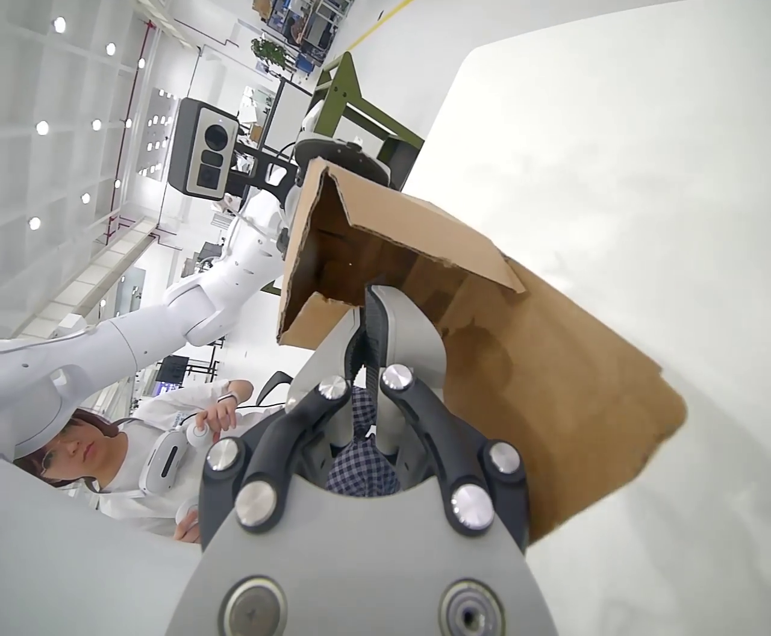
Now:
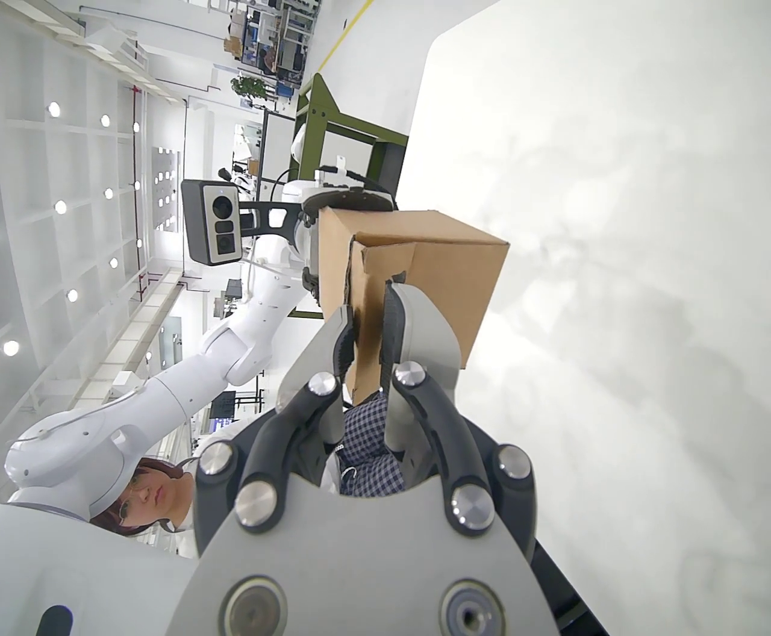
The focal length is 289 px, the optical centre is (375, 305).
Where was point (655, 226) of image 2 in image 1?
[645, 271]
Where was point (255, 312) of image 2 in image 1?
[229, 272]
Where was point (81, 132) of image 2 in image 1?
[82, 55]
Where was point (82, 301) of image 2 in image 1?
[43, 231]
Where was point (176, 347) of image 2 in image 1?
[134, 300]
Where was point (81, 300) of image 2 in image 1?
[43, 230]
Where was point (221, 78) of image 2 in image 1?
[243, 35]
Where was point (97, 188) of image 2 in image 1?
[86, 117]
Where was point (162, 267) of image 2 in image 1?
[137, 214]
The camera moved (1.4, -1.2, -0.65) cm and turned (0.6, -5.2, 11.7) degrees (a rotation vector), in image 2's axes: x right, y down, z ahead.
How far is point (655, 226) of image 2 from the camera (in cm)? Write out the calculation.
Same point in image 1: (645, 271)
Lens distortion: too large to triangulate
Depth ≈ 21.4 cm
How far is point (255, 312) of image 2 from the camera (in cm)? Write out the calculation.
Same point in image 1: (229, 272)
Lens distortion: small
With the camera's turn undone = (229, 272) rotated by (-0.6, 5.2, -11.7) degrees = (257, 303)
Shift in y = 303 - 312 = -9 px, too small to triangulate
Depth ≈ 44.3 cm
